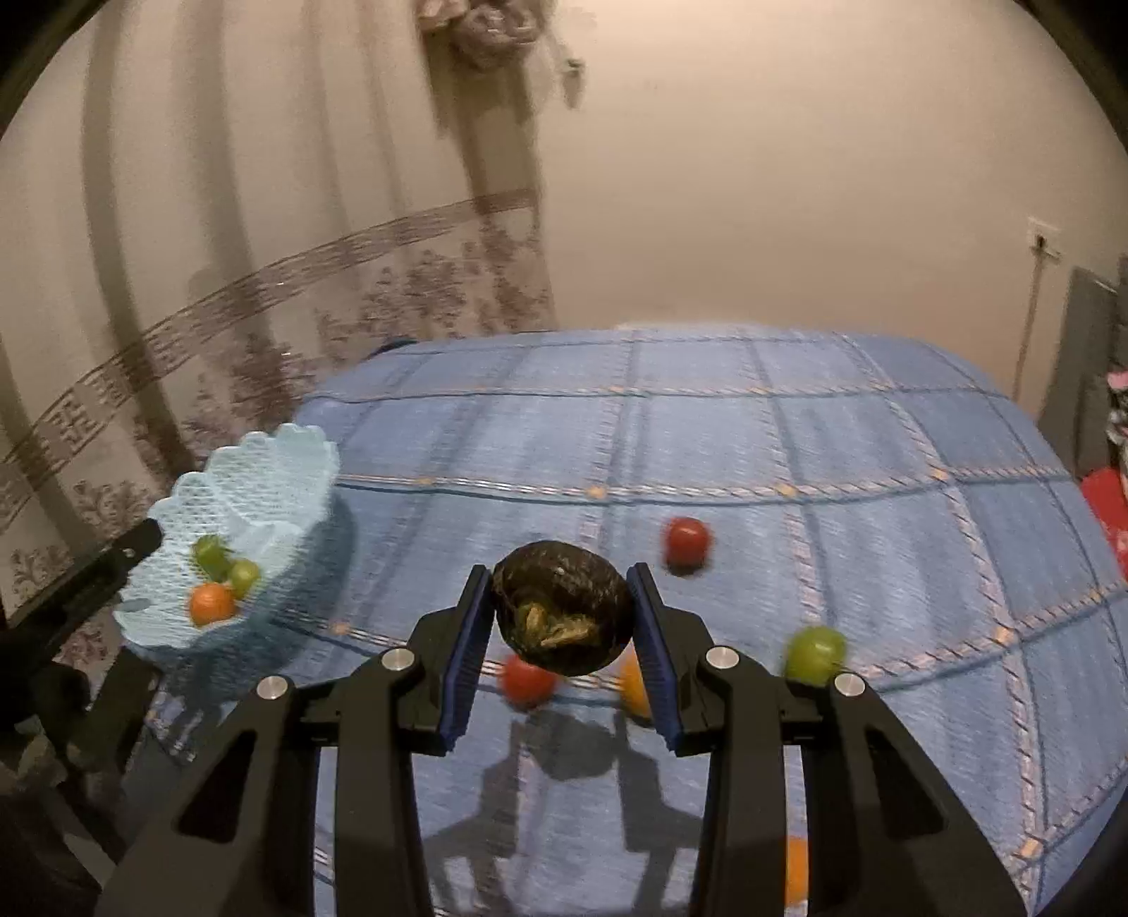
In image pixel coordinates, with x growing rightward, does the dark brown fruit @ (565, 606) have a larger x value than the orange @ (213, 603)?
Answer: Yes.
If this photo were flipped top to bottom, would the orange @ (213, 603) appear to the right or left of the dark brown fruit @ (565, 606)?
Answer: Left.
